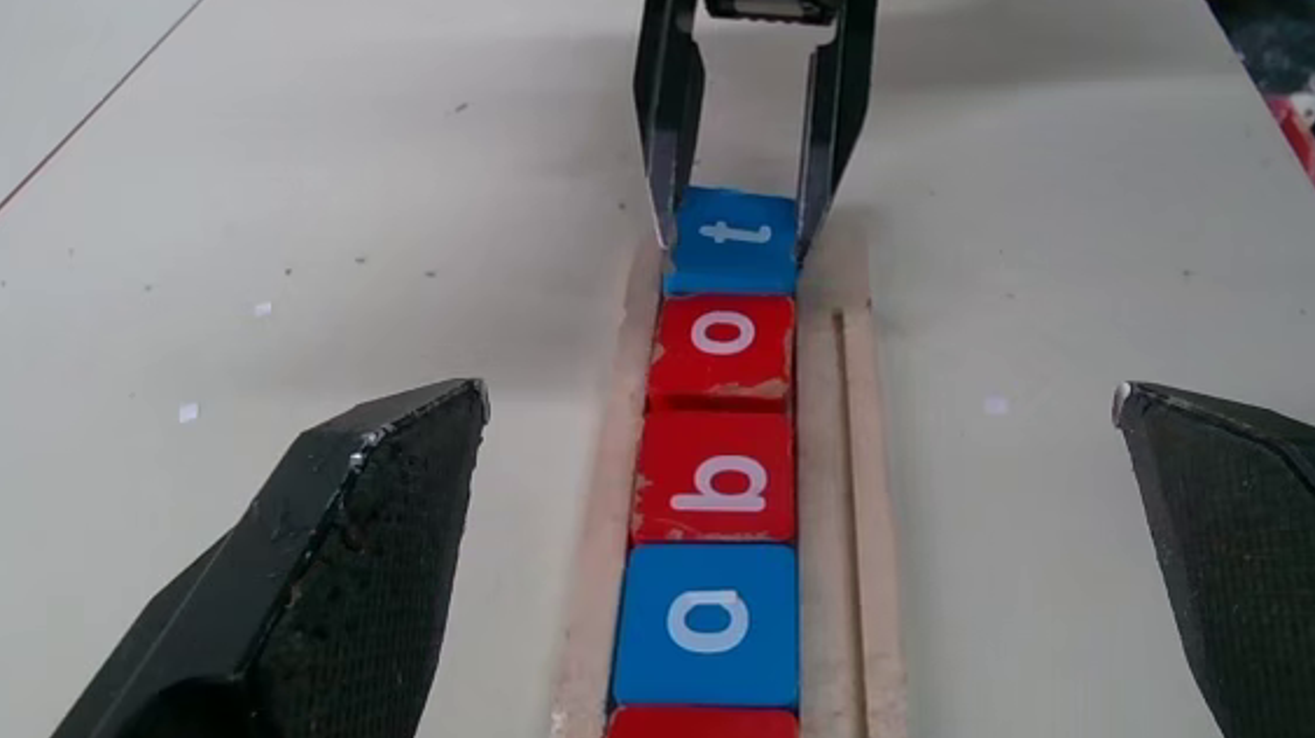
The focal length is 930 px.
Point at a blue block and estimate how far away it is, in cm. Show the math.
Pixel: (706, 636)
Edge pixels: (620, 625), (797, 625)
Span in the image = 797 - 620 = 177 px
Actual span ≈ 3.1 cm
Depth = focal length * actual span / span in the image = 930 * 3.1 / 177 = 16.3 cm
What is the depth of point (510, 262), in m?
0.238
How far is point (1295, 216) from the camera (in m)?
0.242
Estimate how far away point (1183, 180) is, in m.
0.253
